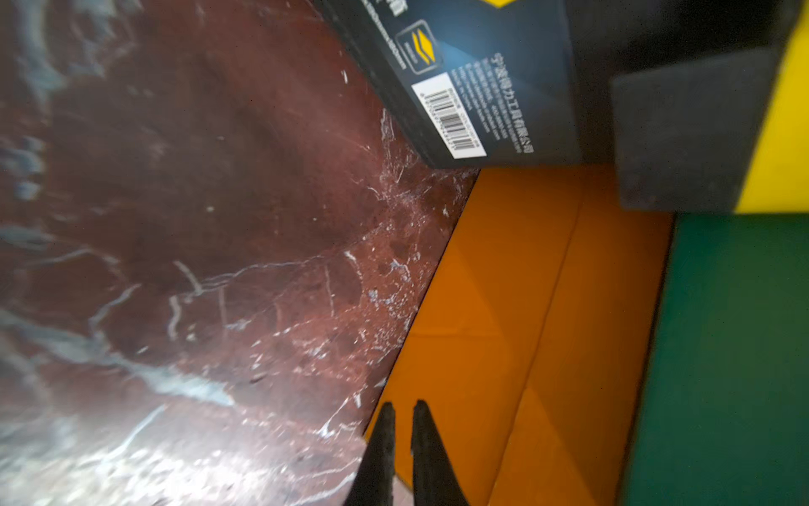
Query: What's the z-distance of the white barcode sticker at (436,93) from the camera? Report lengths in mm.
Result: 119 mm.
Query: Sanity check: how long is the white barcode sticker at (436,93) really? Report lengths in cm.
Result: 4.0 cm end to end.
